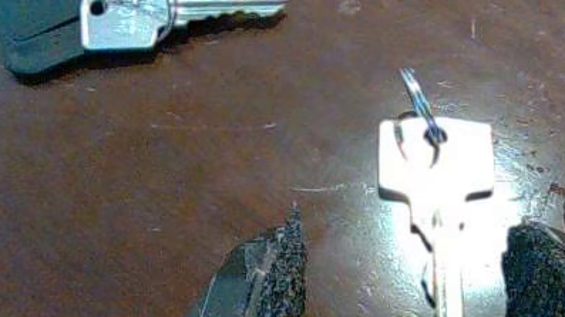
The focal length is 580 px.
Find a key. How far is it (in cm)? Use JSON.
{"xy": [137, 14], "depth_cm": 15.4}
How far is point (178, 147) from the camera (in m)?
0.140
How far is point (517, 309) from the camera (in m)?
0.105
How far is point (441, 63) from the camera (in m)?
0.151
